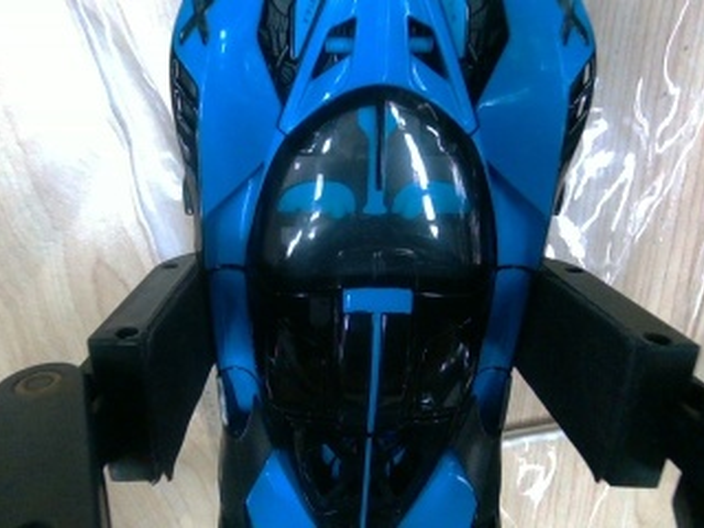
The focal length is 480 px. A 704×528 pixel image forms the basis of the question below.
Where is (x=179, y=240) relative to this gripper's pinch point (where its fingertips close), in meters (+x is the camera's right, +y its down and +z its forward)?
(-0.057, -0.014, 0.040)

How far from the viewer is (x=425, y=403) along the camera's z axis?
8.0 cm

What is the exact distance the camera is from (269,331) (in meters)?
0.079

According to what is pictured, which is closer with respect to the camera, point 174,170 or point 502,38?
point 502,38

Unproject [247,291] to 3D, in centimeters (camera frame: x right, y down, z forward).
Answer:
(-1.8, 0.5, 8.1)

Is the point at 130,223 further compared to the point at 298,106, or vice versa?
the point at 130,223

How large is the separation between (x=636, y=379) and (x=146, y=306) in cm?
7.0

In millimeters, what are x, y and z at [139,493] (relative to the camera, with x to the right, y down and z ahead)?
(-95, 103, 207)

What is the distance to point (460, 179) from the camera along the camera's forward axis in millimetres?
76

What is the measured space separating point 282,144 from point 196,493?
19.6 centimetres

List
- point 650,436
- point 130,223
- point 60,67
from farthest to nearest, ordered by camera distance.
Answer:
point 130,223 > point 60,67 > point 650,436

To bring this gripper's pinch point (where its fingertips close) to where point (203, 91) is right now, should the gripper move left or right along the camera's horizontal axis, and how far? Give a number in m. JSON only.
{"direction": "left", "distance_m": 0.023}

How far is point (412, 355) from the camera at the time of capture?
7.7 centimetres

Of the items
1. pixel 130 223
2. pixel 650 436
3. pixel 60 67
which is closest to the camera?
pixel 650 436

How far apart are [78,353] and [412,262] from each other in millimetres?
146

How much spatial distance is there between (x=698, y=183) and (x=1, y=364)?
25.4 centimetres

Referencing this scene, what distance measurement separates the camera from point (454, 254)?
77 mm

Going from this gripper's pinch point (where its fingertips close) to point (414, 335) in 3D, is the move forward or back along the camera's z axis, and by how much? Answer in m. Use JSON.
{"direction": "back", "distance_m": 0.036}

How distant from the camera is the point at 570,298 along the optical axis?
0.079m

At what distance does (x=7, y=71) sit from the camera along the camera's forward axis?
12.1cm

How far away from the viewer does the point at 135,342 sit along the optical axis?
0.203 feet

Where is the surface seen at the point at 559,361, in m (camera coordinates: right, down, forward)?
(0.034, 0.016, 0.082)

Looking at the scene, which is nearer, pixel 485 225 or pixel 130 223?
pixel 485 225

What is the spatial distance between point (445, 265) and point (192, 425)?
0.155 metres

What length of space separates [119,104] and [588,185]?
150 millimetres

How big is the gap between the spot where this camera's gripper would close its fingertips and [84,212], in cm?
9.2

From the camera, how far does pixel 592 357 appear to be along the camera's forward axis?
0.245 feet
